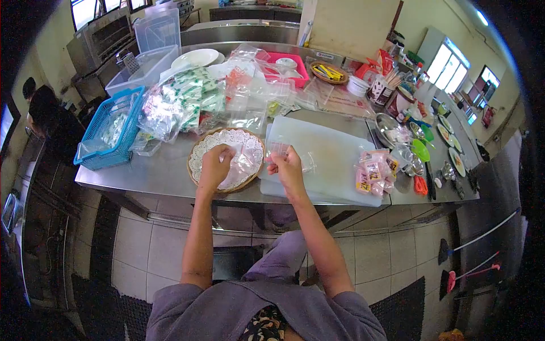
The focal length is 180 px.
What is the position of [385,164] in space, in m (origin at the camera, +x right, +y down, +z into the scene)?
(0.332, -0.033, 0.408)

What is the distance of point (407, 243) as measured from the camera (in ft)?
3.80

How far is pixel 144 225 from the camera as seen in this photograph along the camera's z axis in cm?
113.8

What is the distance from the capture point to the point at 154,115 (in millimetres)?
466

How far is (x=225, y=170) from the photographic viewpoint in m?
0.38

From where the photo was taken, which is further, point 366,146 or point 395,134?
point 395,134

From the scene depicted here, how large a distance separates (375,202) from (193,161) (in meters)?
0.51

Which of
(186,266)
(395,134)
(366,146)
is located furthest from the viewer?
(395,134)

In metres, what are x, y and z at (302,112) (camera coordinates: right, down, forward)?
(0.129, -0.225, 0.586)

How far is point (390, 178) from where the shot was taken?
1.418 feet

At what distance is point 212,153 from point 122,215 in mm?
1474

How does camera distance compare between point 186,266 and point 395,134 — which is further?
point 395,134

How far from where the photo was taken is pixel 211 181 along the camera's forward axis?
350 mm

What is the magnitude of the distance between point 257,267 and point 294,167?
38.6 cm

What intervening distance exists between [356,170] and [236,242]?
3.031 feet

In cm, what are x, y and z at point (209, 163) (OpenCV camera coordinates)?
(-11.8, -2.6, 35.4)

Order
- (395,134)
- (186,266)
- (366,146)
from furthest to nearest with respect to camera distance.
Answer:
(395,134) → (366,146) → (186,266)

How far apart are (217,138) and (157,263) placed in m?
1.17

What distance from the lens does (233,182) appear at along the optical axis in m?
0.41

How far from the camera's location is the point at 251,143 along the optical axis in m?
0.47

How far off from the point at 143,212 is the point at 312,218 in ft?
4.00

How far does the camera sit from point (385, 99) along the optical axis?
0.65 m
